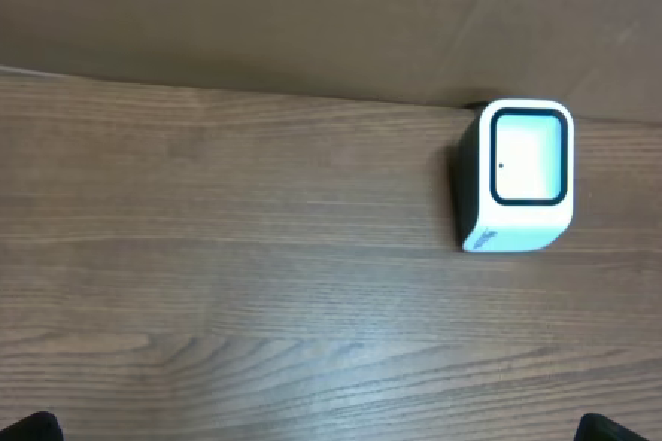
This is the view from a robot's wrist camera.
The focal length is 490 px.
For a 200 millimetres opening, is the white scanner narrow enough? Yes
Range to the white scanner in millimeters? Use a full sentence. As far as I can tell, the white scanner is 419 millimetres from the camera.
